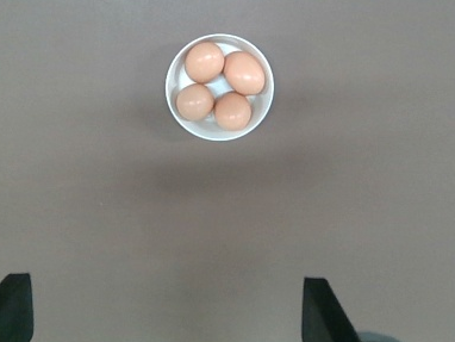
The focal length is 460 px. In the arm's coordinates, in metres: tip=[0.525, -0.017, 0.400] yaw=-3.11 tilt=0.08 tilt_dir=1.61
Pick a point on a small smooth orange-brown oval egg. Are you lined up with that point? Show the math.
Small smooth orange-brown oval egg: at (244, 75)
Going straight down, the gripper lands at: (188, 111)
Offset right in the image ≈ 0.061 m
Offset up in the image ≈ 0.039 m
Image right, in the arm's axes = (cos(yaw), sin(yaw)) = (cos(-3.11), sin(-3.11)) = (-1.000, -0.032)
Image up, in the arm's axes = (-sin(yaw), cos(yaw)) = (0.032, -1.000)
Move = offset right × image right + offset up × image up = 0.061 × (-1.000, -0.032) + 0.039 × (0.032, -1.000) = (-0.060, -0.041) m
New position = tip + move = (0.525, -0.017) + (-0.060, -0.041) = (0.465, -0.058) m
Length of the move = √((-0.060)² + (-0.041)²) = 0.073 m
Lined up (within 0.02 m)? 0.073 ≥ 0.02, so no
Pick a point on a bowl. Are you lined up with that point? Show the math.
Bowl: at (205, 129)
Going straight down, the gripper lands at: (188, 111)
Offset right in the image ≈ 0.018 m
Offset up in the image ≈ -0.023 m
Image right, in the arm's axes = (cos(yaw), sin(yaw)) = (cos(-3.11), sin(-3.11)) = (-1.000, -0.032)
Image up, in the arm's axes = (-sin(yaw), cos(yaw)) = (0.032, -1.000)
Move = offset right × image right + offset up × image up = 0.018 × (-1.000, -0.032) + (-0.023) × (0.032, -1.000) = (-0.019, 0.022) m
New position = tip + move = (0.525, -0.017) + (-0.019, 0.022) = (0.506, 0.005) m
Length of the move = √((-0.019)² + 0.022²) = 0.029 m
Lined up (within 0.02 m)? 0.029 ≥ 0.02, so no
